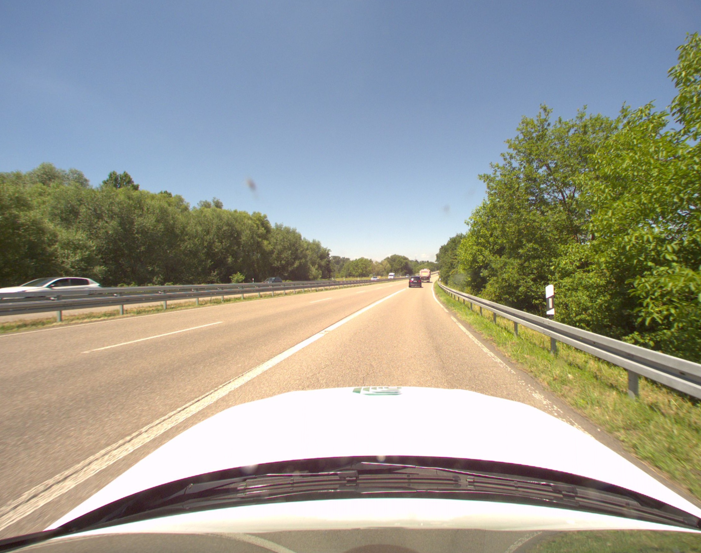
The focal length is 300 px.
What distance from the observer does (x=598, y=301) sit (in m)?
5.36

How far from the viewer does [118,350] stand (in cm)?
641

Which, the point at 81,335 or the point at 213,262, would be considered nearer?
the point at 81,335

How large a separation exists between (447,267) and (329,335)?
59.4m

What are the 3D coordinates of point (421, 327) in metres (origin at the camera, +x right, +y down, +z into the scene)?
(2.11, 1.49, 8.70)

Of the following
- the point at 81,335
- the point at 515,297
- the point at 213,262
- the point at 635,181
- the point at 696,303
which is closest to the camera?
the point at 696,303

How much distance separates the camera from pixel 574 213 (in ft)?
30.9

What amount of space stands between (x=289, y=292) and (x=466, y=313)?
64.1 ft

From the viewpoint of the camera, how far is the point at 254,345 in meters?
6.61

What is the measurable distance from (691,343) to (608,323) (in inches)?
76.0

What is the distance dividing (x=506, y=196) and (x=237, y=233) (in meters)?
44.0

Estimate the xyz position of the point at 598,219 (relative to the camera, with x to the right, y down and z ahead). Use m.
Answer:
(3.84, -0.87, 4.35)

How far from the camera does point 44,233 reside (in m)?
23.3

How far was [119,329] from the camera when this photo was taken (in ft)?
28.7

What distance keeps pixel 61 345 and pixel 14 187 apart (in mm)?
24630

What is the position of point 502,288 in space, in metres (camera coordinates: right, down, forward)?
(6.53, 0.52, 12.38)

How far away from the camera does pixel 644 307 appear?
4.21m

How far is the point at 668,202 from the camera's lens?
186 inches

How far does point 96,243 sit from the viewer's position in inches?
1216

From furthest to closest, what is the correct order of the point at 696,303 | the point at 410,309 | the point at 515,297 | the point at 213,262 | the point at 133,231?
the point at 213,262 > the point at 133,231 > the point at 410,309 > the point at 515,297 > the point at 696,303

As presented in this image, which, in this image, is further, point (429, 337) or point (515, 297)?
point (515, 297)

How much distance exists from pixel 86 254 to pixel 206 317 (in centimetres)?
2356

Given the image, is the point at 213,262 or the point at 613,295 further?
the point at 213,262
